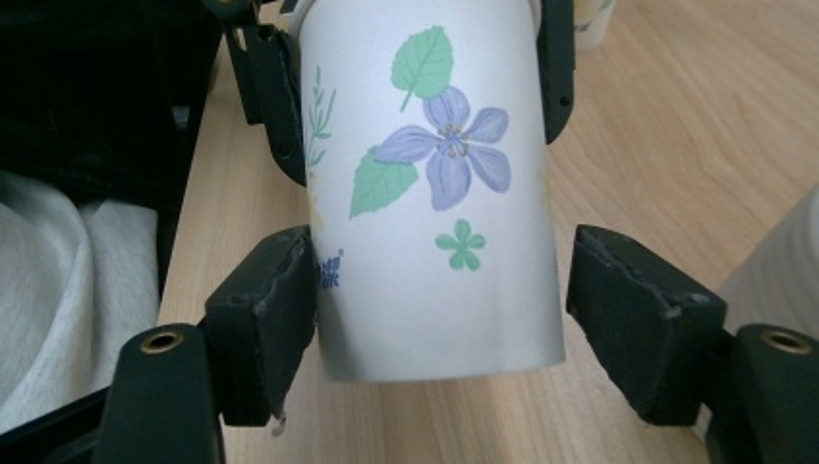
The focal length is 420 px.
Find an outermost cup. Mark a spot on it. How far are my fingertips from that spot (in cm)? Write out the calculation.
Where the fingertips would meet: pixel (441, 263), depth ≈ 11.2 cm
Outermost cup: pixel (425, 144), depth ≈ 7.1 cm
Forward = object depth - fingertip depth = 7.1 - 11.2 = -4.1 cm
Right of the fingertips ≈ -0.6 cm
Down from the fingertips ≈ -2.3 cm
Straight-line distance = sqrt(forward^2 + right^2 + down^2) = sqrt((-4.1)^2 + (-0.6)^2 + (-2.3)^2) = 4.7 cm
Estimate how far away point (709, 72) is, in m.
0.264
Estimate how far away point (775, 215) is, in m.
0.200
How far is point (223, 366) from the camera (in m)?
0.065
